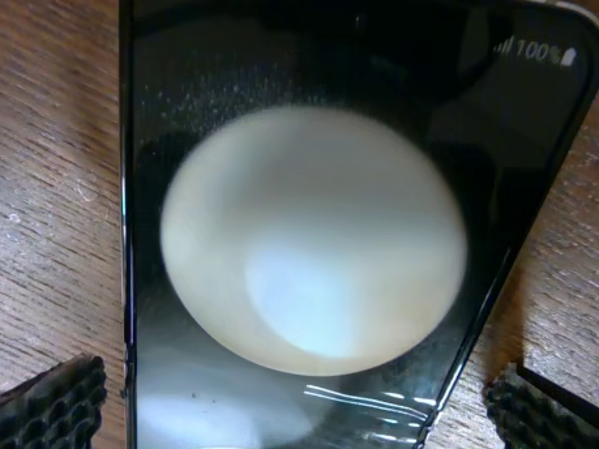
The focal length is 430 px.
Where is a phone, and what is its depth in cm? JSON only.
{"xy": [470, 73], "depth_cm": 6.9}
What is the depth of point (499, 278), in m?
0.087
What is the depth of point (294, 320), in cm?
9.1
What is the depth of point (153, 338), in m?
0.100
